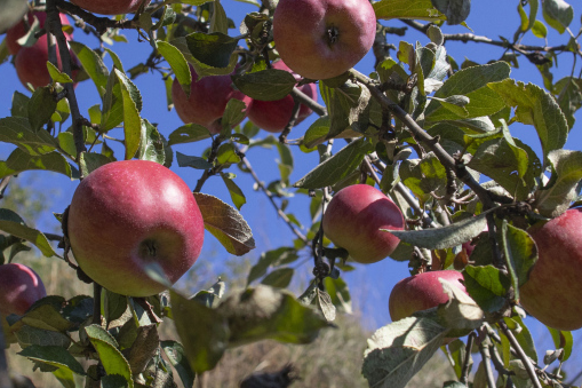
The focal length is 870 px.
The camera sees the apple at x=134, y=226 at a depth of 475mm.
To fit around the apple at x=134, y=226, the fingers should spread 76mm.
